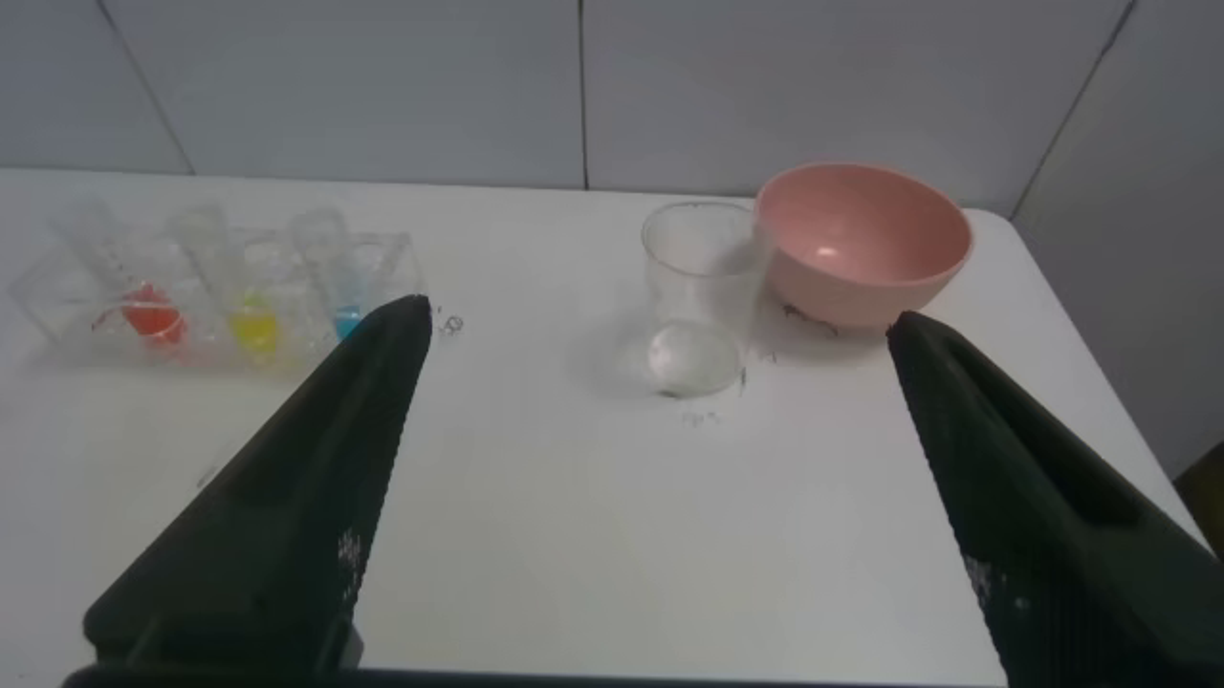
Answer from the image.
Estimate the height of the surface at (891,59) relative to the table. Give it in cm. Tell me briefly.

Its height is 12.9 cm.

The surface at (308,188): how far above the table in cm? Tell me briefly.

Its height is 0.0 cm.

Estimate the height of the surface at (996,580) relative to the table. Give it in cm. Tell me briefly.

It's 24.3 cm up.

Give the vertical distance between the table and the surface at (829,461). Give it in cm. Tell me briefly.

Its height is 0.0 cm.

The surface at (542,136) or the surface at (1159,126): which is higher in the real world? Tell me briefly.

It's the surface at (1159,126).

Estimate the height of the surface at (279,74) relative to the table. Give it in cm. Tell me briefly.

Its height is 10.5 cm.

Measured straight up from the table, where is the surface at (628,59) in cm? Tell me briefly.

It's 12.3 cm up.

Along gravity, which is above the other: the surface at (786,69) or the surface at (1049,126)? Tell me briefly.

It's the surface at (786,69).

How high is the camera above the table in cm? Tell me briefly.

It's 32.9 cm up.

